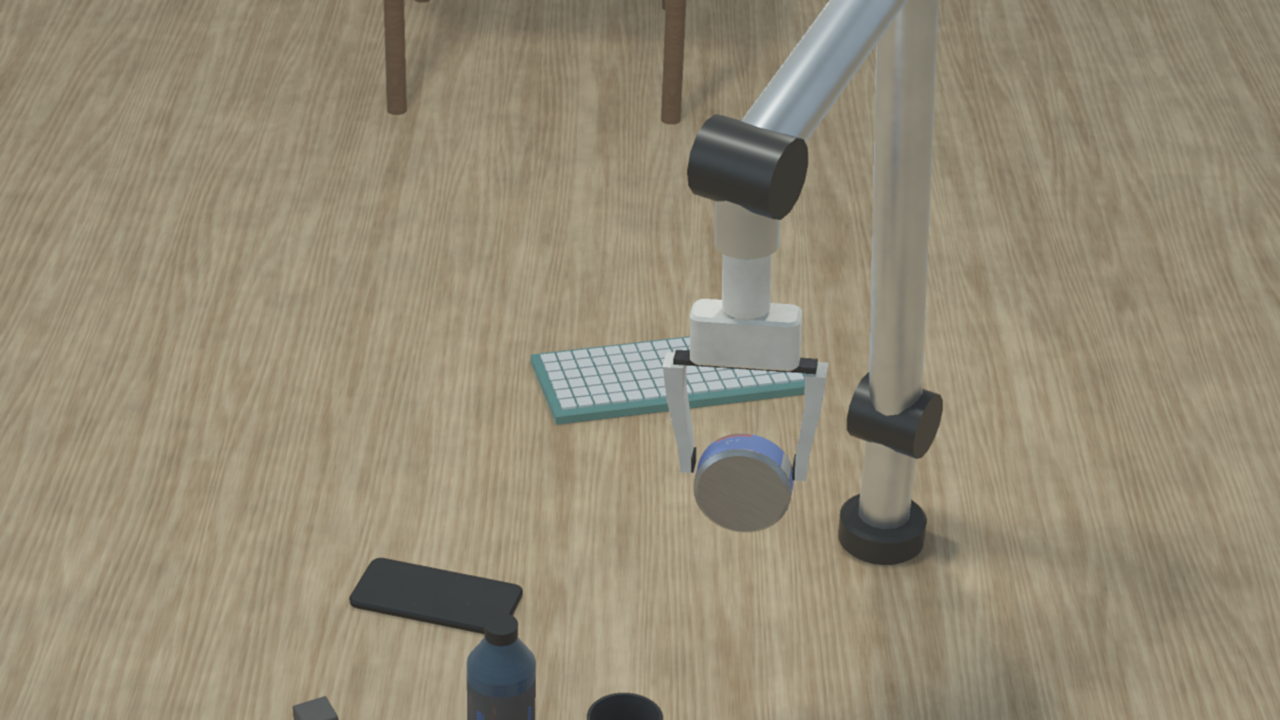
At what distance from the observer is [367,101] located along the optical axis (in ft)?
10.412

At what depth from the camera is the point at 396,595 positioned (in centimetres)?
224.6

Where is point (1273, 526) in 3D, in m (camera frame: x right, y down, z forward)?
(0.670, 0.176, 2.404)

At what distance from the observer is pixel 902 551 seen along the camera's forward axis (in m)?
2.316

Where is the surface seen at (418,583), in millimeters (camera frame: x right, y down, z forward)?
(-220, 222, 2263)

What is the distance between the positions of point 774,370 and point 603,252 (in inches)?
37.88

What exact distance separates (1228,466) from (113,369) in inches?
49.26

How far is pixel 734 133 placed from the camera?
1.805m

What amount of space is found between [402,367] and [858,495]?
0.570 m

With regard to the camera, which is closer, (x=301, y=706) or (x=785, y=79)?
(x=785, y=79)

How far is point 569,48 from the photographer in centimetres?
334.1

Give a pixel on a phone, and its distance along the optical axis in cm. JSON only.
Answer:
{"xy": [433, 595], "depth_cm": 224.8}

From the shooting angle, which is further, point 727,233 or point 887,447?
point 887,447

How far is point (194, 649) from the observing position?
2180 millimetres

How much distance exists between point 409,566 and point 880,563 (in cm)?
47.8

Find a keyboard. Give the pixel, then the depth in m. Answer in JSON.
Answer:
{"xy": [640, 381], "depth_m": 2.568}

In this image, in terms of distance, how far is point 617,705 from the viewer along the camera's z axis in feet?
6.576

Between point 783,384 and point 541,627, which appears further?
point 783,384

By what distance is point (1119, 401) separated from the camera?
259.6cm
